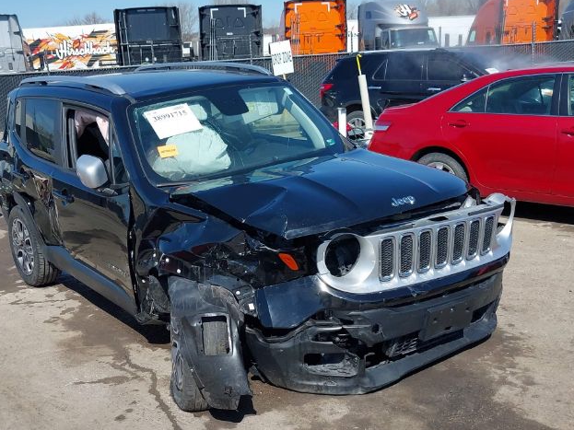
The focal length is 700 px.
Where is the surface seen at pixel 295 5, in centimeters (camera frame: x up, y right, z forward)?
(735, 28, 2489)

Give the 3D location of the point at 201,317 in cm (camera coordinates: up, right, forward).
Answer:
(-55, -46, 369)

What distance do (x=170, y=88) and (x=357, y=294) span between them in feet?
7.05

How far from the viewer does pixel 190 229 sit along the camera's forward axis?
403 cm

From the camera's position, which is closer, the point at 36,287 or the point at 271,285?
the point at 271,285

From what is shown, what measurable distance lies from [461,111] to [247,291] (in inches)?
192

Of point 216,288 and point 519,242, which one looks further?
point 519,242

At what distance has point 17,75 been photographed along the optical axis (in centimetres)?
1947

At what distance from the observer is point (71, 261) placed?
5455mm

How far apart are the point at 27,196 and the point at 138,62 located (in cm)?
1814

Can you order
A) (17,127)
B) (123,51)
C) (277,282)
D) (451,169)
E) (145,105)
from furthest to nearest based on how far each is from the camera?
(123,51) → (451,169) → (17,127) → (145,105) → (277,282)

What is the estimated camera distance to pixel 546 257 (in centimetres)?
662

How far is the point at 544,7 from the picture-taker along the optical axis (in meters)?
26.3

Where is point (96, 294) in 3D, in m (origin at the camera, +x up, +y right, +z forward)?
(-0.73, -1.75, 6.30)

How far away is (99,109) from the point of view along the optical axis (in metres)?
4.84

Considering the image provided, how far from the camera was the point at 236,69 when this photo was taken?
572cm

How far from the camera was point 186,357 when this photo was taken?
3.78 meters

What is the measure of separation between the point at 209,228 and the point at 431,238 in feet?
4.09

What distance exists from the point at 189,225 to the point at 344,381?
1.25 m

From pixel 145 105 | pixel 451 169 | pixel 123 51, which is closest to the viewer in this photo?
pixel 145 105

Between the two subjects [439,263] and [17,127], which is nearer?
[439,263]

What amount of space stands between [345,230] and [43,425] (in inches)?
83.3

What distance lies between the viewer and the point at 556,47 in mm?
20432
